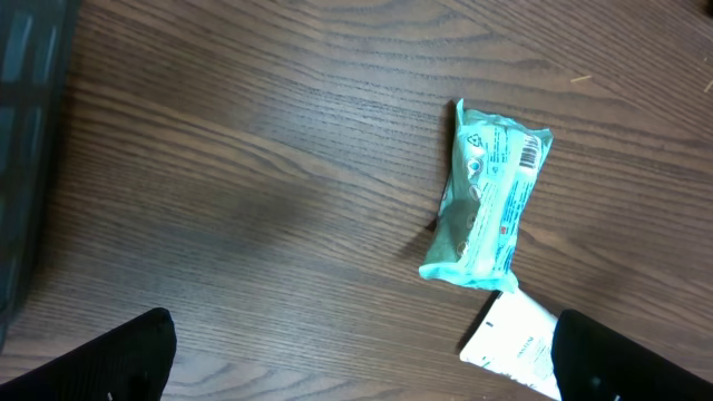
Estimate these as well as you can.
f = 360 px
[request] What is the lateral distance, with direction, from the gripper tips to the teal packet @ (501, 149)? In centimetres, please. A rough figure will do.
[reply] Right: 10 cm.
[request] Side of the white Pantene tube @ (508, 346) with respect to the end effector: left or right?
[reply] Right.
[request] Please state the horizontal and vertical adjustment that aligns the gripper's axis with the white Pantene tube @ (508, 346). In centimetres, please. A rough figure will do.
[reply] Right: 13 cm, down: 18 cm.
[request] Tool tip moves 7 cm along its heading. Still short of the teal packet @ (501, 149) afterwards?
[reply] Yes.
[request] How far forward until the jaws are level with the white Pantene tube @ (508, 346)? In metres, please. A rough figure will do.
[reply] 0.16 m.
